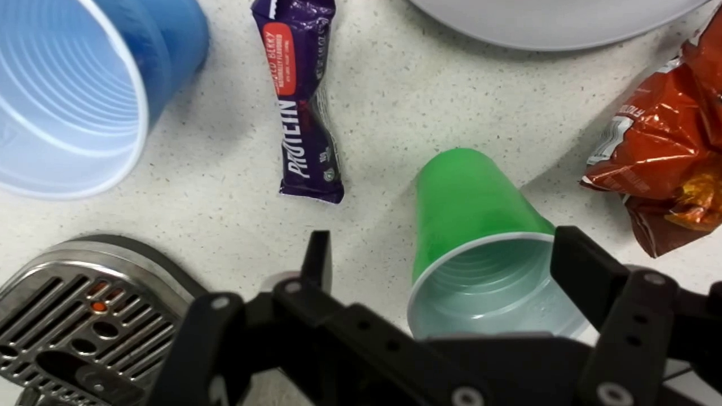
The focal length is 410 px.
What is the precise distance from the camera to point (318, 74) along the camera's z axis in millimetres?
226

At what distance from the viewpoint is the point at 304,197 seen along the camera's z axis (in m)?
0.304

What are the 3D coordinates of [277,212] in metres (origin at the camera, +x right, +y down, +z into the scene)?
(-0.066, 0.011, 0.311)

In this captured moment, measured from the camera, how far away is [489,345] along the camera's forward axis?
0.297 ft

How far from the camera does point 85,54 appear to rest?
0.720ft

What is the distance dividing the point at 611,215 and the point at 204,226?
12.25 inches

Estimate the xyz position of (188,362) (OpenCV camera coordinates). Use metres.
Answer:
(-0.037, 0.034, 0.085)

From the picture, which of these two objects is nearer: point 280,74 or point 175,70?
point 175,70

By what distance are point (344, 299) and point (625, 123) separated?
0.248 m

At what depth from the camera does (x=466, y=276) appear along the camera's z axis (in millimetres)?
246

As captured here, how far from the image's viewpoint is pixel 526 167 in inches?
11.42

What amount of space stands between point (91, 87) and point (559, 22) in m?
0.254

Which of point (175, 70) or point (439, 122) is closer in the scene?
point (175, 70)

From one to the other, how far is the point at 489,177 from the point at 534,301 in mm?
73

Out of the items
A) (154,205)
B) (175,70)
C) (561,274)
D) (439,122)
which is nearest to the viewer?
(561,274)

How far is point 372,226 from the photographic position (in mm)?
319

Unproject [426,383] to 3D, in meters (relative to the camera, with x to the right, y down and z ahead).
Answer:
(0.011, 0.033, 0.072)

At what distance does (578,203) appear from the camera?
306 millimetres

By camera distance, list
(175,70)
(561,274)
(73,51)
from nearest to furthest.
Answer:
(561,274), (175,70), (73,51)

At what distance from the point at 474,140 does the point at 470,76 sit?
4.4 centimetres

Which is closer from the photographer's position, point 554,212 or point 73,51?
point 73,51

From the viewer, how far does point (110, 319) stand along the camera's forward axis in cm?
31.2

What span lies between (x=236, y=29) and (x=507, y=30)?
15.5 cm
